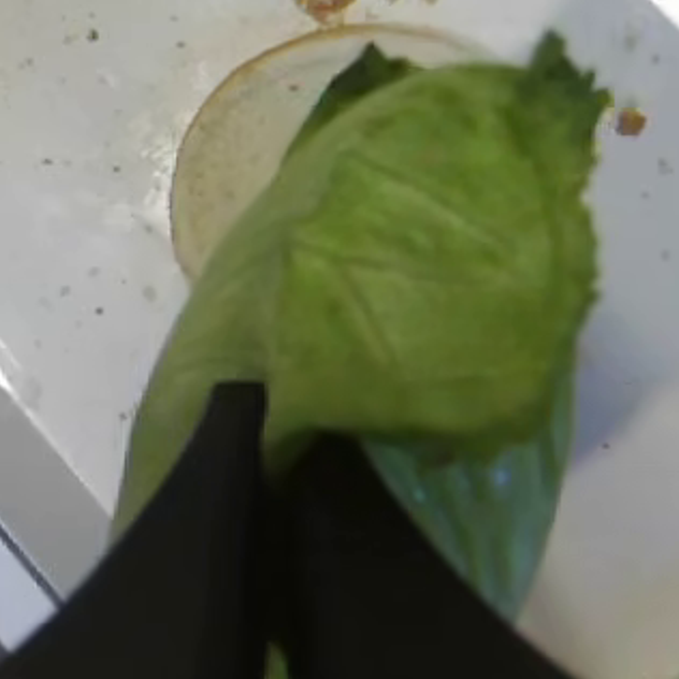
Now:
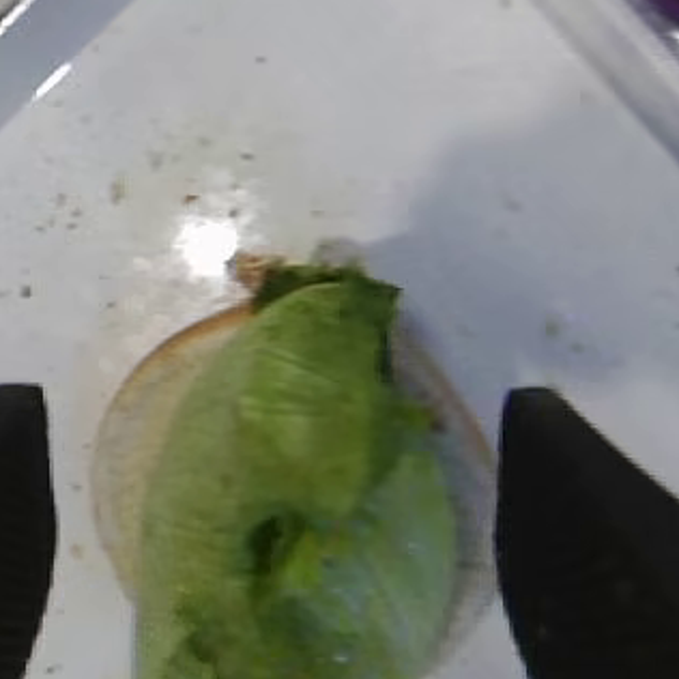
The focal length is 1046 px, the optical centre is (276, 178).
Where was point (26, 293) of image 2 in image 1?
[94, 37]
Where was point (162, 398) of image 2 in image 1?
[238, 118]
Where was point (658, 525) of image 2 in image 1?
on the gripper
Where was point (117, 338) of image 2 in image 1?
[185, 77]
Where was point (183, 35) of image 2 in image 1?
out of view
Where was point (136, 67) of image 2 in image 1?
out of view
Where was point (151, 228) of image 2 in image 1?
out of view
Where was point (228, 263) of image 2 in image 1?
out of view
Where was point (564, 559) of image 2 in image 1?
on the gripper
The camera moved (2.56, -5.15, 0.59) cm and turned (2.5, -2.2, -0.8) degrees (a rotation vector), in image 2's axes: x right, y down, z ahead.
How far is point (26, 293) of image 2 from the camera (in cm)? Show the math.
Same point in image 1: (94, 37)
Lens distortion: small
Corrected for the turn = (94, 37) rotated by (-2.5, 2.2, 0.8) degrees = (138, 82)
Parallax in y = 82 - 293 = -211 px
Pixels from centre = 82 - 178 = -96 px
Depth = (focal length · move down - pixels from centre · move ahead) / parallax = (1046 · (-5.15) - (-96) · 0.59) / (-211) = (-5386.9 - (-56.64)) / (-211) = -5330.26 / (-211) = 25.3 cm
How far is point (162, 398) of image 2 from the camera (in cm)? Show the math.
Same point in image 1: (238, 118)
Lens distortion: small
Corrected for the turn = (238, 118) rotated by (-2.5, 2.2, 0.8) degrees = (279, 163)
Parallax in y = 163 - 398 = -235 px
Pixels from centre = 163 - 178 = -15 px
Depth = (focal length · move down - pixels from centre · move ahead) / parallax = (1046 · (-5.15) - (-15) · 0.59) / (-235) = (-5386.9 - (-8.85)) / (-235) = -5378.05 / (-235) = 22.9 cm
